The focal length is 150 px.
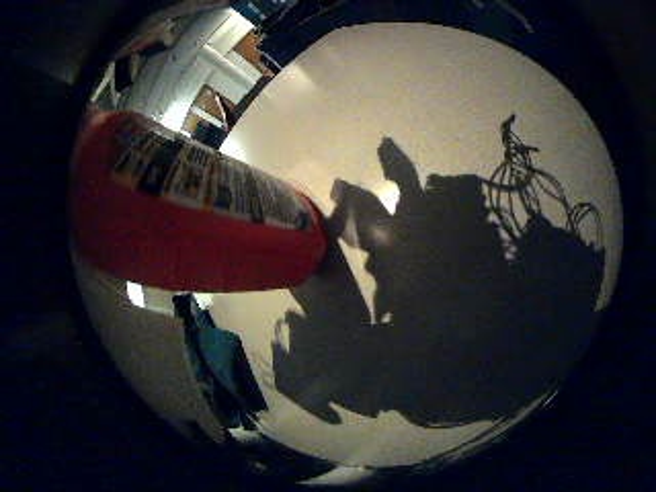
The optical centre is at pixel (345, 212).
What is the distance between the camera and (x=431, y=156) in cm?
7.9

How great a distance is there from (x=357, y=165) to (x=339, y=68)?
17.2 cm

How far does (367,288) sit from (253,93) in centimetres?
566.4

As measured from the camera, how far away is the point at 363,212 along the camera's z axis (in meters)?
0.091

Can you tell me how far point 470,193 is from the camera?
65 millimetres

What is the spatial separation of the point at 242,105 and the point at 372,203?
5.610 metres

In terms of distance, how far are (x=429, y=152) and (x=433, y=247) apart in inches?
2.09

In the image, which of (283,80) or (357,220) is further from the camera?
(283,80)

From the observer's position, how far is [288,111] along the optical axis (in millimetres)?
189

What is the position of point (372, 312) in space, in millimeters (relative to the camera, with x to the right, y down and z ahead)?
(13, 57, 72)

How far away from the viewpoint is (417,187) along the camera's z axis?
7.9 cm

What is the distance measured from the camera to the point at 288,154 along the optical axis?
15.0 cm

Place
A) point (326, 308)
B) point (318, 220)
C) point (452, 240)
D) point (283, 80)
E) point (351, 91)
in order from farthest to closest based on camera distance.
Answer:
point (283, 80), point (351, 91), point (318, 220), point (326, 308), point (452, 240)

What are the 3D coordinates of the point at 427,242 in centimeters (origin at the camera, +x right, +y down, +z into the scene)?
(3.9, 1.8, 7.0)

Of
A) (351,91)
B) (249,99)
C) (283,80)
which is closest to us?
(351,91)

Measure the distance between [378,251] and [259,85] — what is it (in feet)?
18.582

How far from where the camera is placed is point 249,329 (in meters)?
0.115

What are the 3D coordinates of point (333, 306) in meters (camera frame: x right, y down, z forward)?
(-0.009, 0.061, 0.083)

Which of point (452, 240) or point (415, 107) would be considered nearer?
point (452, 240)

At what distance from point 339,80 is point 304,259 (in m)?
0.193

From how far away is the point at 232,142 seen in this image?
1.034 feet

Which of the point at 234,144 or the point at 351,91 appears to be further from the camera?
the point at 234,144

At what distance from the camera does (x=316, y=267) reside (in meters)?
0.096
